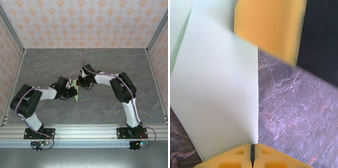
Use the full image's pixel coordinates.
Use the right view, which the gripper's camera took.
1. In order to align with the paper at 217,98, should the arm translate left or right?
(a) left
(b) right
(a)
